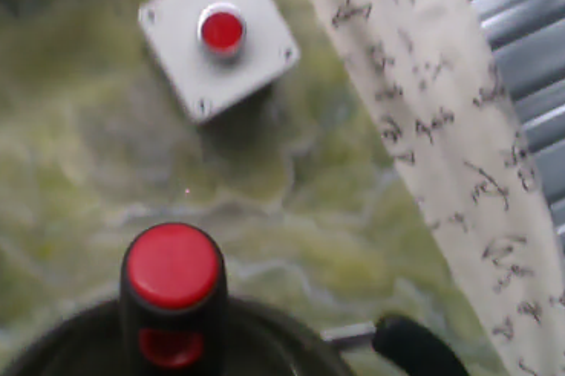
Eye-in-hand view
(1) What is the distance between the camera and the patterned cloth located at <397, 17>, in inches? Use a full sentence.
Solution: Seen from the camera, the patterned cloth located at <397, 17> lies at a depth of 19.2 in.
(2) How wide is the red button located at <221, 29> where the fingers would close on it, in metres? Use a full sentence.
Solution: To grasp the red button located at <221, 29>, the gripper must open about 0.025 m.
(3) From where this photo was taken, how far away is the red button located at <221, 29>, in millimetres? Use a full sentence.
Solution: Looking through the camera, the red button located at <221, 29> is about 398 mm away.
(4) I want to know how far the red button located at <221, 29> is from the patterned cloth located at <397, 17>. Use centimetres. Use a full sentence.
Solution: Measured in 3D, the distance from the red button located at <221, 29> to the patterned cloth located at <397, 17> is 16.0 cm.
